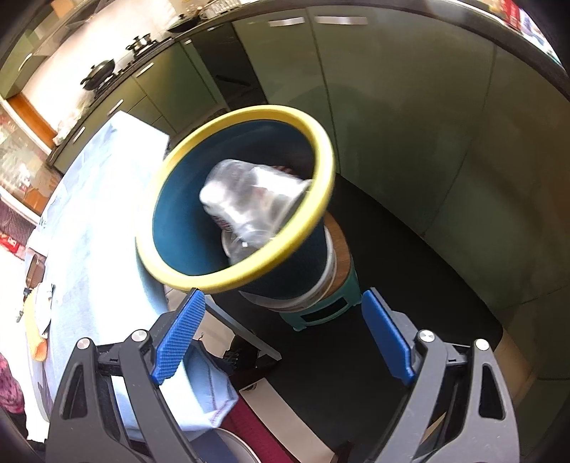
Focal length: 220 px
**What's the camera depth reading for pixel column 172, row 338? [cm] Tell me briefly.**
7.4 centimetres.

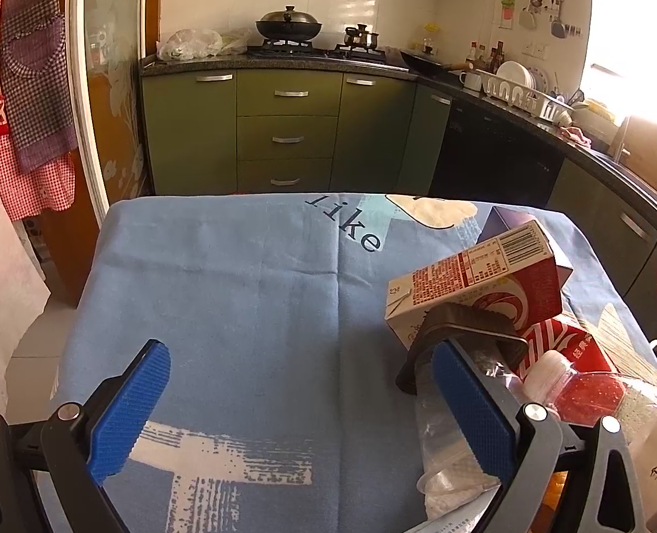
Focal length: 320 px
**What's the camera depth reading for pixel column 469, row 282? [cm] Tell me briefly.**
18.2 centimetres.

